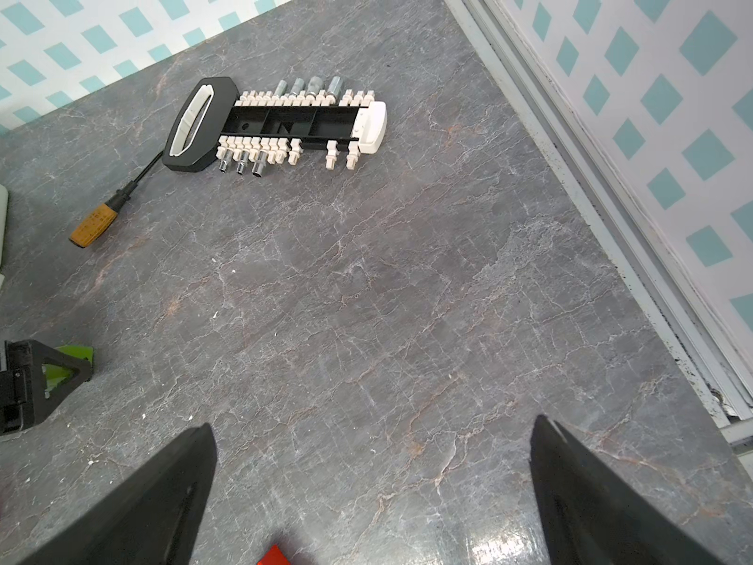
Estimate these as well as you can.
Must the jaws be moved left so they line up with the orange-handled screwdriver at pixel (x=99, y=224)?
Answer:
Yes.
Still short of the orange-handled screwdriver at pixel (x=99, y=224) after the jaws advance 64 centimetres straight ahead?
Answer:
No.
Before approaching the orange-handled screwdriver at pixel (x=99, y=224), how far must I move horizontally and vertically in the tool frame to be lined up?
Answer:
Left 32.3 centimetres, down 3.4 centimetres.
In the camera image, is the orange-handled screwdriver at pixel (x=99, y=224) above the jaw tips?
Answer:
Yes.
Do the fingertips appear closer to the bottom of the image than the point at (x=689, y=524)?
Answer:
No.
